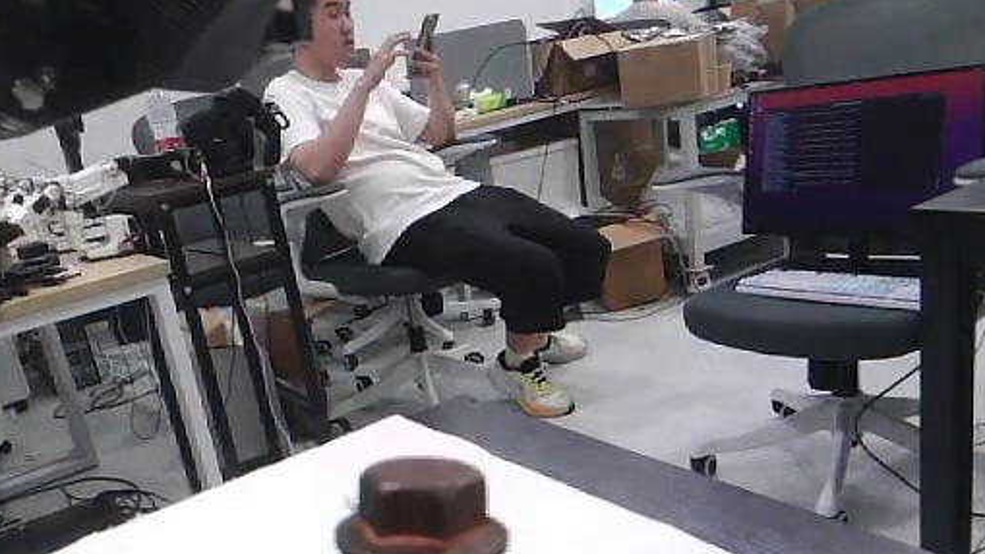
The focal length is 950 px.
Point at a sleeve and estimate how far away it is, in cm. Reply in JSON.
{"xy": [302, 103], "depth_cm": 246.3}
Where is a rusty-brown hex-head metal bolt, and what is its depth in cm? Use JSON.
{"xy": [422, 516], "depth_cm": 10.6}
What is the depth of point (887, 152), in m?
1.85
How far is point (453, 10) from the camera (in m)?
4.69
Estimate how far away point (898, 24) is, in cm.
184.8
